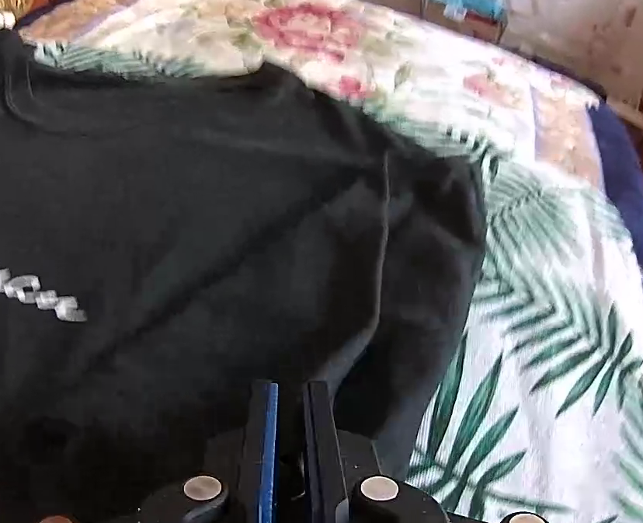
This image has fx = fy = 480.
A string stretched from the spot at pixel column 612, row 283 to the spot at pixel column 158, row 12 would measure 110.3 cm.
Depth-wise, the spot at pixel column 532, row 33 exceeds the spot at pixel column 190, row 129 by 140.3 cm.
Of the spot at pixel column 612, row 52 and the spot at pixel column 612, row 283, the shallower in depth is the spot at pixel column 612, row 283.
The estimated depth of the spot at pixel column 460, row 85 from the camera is 99.6 cm.
